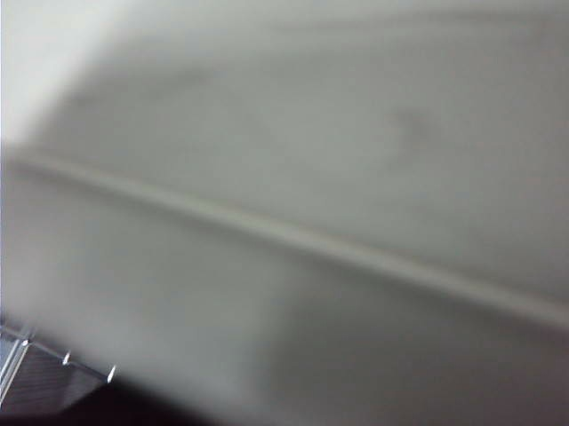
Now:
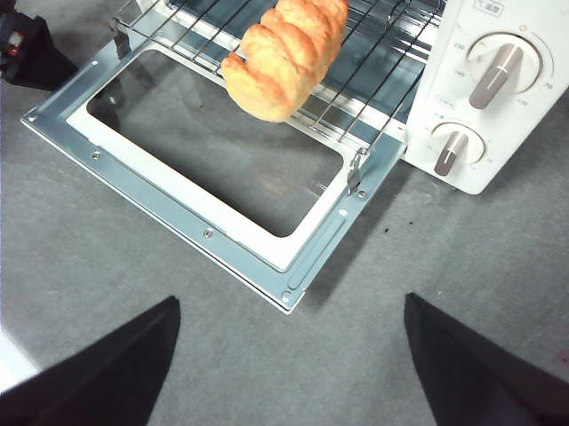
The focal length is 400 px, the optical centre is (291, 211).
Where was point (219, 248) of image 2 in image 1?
out of view
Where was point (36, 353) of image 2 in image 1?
out of view
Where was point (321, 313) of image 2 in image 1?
out of view
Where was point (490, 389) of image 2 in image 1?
on the gripper
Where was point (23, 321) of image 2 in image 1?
out of view
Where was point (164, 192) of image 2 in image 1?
out of view
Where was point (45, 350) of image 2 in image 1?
out of view
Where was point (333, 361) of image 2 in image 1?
out of view
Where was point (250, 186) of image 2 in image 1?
out of view
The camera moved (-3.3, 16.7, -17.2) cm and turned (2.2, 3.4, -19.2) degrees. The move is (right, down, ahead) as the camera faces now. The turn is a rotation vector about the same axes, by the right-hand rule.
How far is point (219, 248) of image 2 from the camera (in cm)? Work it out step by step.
Same point in image 1: out of view, so can't triangulate
Depth by eye: about 29.2 cm
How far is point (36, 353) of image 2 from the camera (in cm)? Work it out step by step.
Same point in image 1: out of view, so can't triangulate
Depth by eye: about 31.3 cm
